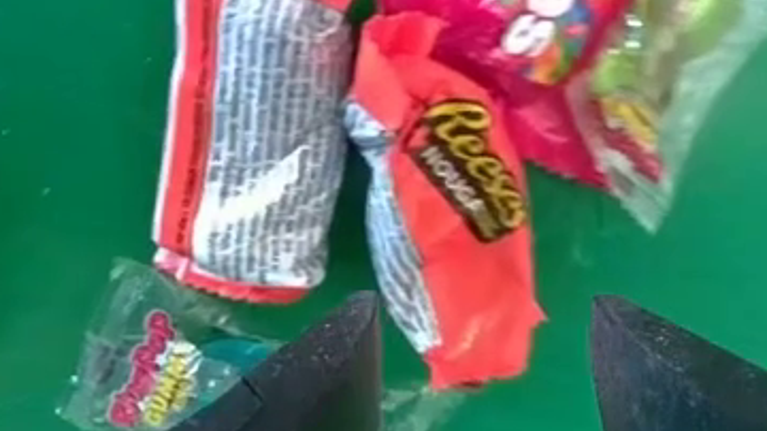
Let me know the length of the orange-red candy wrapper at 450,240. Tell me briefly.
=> At full length, the orange-red candy wrapper at 450,240 measures close to 7.4 centimeters.
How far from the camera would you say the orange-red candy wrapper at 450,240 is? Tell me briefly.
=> Looking through the camera, the orange-red candy wrapper at 450,240 is about 13.3 centimeters away.
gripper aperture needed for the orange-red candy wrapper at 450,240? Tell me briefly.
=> The orange-red candy wrapper at 450,240 is roughly 3.1 centimeters across.
